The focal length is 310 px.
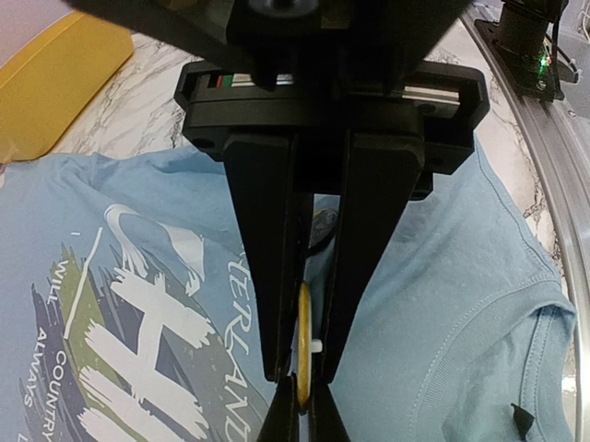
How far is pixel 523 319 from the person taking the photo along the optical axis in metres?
0.15

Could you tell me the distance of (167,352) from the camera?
167 millimetres

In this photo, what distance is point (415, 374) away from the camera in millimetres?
142

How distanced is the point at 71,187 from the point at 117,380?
0.21 m

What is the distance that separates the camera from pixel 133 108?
32.2 cm

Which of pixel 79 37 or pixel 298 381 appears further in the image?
pixel 79 37

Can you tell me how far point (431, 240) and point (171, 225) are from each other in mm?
179

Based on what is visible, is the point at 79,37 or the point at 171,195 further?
the point at 79,37

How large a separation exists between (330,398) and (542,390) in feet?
0.47

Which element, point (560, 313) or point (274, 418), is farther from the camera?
point (560, 313)

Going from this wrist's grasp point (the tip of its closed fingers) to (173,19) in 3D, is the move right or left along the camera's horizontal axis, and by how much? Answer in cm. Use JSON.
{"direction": "left", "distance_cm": 1.7}

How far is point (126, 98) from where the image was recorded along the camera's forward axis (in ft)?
1.12

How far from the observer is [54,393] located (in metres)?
0.15

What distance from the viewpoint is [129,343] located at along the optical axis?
0.17 m

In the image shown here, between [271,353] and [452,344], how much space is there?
108 mm

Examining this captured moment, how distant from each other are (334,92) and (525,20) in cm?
35.0

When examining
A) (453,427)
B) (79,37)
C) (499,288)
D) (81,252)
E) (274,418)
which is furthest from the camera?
(79,37)

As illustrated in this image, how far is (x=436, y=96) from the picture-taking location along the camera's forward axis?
8.2 cm

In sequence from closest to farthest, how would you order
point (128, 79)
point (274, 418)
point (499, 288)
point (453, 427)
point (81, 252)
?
point (274, 418)
point (453, 427)
point (499, 288)
point (81, 252)
point (128, 79)

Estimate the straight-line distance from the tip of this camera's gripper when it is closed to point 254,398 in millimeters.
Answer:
71

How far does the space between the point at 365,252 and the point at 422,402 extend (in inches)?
4.16

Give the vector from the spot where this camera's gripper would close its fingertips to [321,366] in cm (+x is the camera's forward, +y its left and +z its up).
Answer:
(0.1, -0.6, 0.8)

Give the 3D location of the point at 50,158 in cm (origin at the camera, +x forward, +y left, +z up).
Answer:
(29.9, 31.7, 8.7)

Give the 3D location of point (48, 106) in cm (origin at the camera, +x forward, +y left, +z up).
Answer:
(28.6, 32.3, 15.5)

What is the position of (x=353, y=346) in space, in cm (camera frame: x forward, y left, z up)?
(15.5, -2.8, -6.3)

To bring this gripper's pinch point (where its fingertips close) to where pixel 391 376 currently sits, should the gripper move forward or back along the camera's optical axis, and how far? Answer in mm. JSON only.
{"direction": "forward", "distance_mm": 51}

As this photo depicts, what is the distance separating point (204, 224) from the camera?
21.1 centimetres
